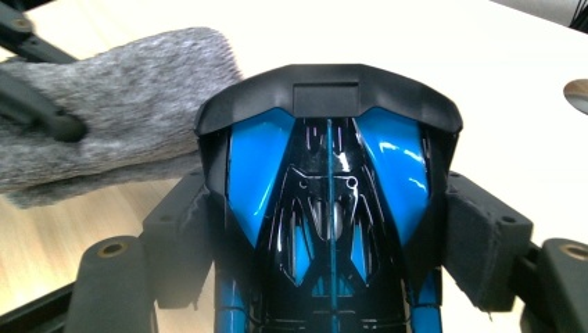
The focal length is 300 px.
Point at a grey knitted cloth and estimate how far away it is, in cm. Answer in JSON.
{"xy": [135, 90], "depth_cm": 13.4}
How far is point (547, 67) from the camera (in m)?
0.267
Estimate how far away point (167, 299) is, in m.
0.065
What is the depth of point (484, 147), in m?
0.224
